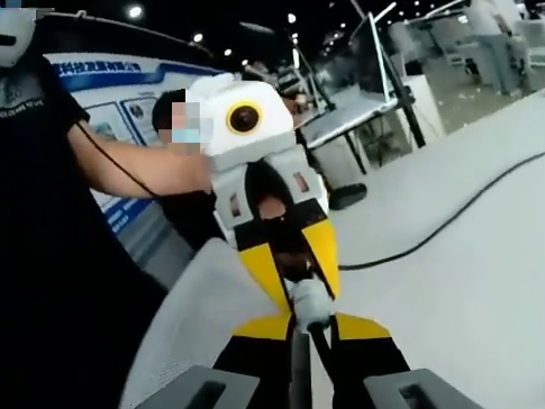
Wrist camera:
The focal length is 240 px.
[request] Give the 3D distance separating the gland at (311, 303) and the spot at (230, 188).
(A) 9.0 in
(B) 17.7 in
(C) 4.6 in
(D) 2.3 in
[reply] C
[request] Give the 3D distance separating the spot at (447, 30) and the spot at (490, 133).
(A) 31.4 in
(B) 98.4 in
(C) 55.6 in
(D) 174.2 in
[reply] D
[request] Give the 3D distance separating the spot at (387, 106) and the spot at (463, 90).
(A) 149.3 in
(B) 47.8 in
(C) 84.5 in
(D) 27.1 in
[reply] A
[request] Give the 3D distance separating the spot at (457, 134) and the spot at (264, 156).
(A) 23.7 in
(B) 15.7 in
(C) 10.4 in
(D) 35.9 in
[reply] A
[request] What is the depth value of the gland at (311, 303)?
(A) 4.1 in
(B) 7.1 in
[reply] A
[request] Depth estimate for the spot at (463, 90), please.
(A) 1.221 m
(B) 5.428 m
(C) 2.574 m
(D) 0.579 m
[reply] C
